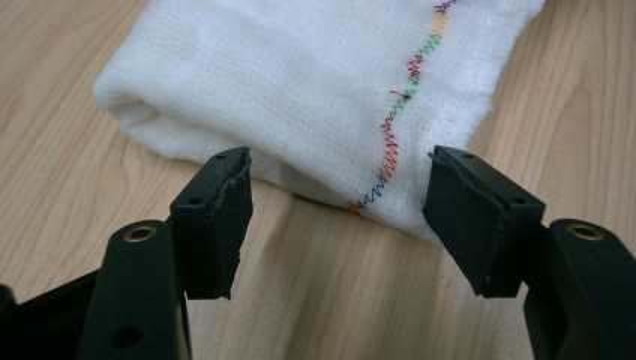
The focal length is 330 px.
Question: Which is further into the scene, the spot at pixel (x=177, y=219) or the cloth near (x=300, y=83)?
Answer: The cloth near (x=300, y=83)

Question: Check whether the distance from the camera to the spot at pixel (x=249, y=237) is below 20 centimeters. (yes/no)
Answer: Yes

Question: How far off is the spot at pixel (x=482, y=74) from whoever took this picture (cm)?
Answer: 11.3 centimeters

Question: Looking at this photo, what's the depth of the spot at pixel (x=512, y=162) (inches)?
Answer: 4.6 inches

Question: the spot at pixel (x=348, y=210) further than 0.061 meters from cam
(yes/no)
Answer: Yes

